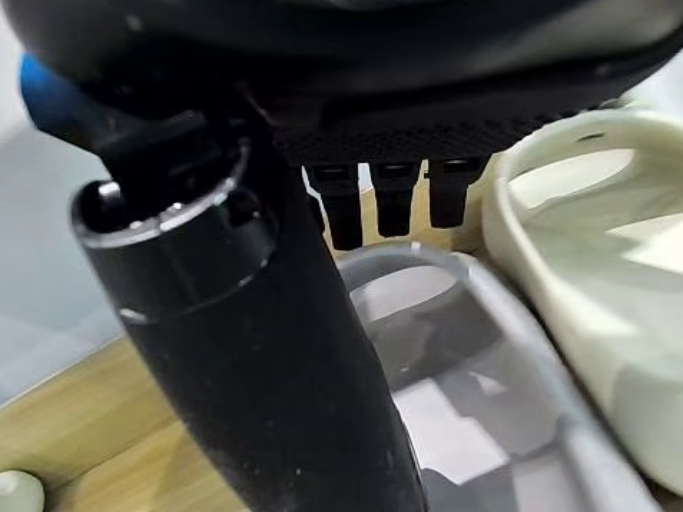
Prompt: How far back from the lens is the point at 639,286? Answer in a sentence.
Response: In camera coordinates, the point at 639,286 has a depth of 156 mm.

Prompt: Who is nearer to the camera, the point at 517,425 or the point at 192,429? Answer in a sentence.
Response: For the point at 517,425 versus the point at 192,429, closer to the camera is the point at 192,429.

Prompt: Give an estimate of the distance between the point at 511,119 and the point at 562,233. Answer in a sentence.
Response: A straight line from the point at 511,119 to the point at 562,233 would be 142 mm long.

Prompt: Range to the point at 511,119? Answer in a sentence.
Response: The range from the camera to the point at 511,119 is 62 mm.

